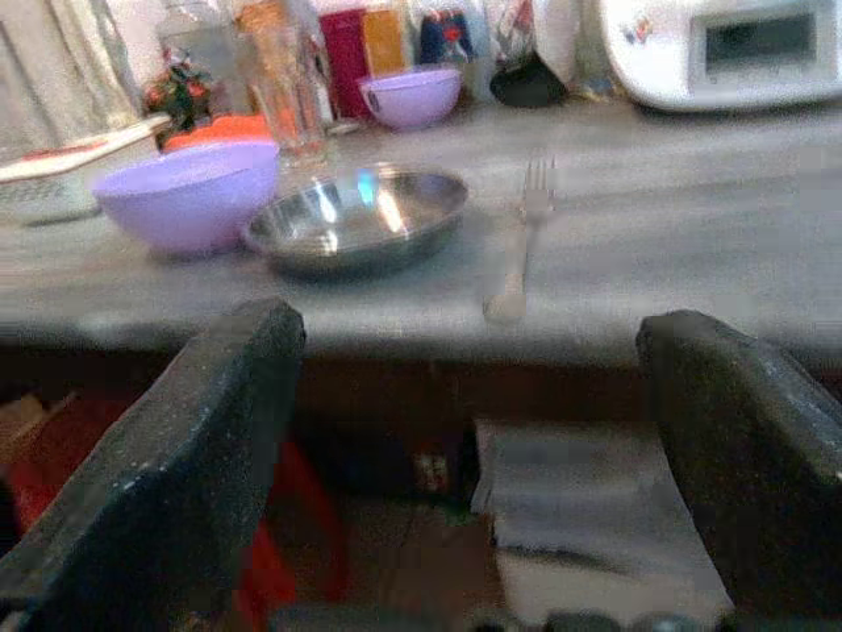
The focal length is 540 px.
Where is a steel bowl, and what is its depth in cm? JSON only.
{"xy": [353, 219], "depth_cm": 40.0}
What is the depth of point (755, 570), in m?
0.069
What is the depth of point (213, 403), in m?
0.064
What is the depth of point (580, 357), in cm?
24.7
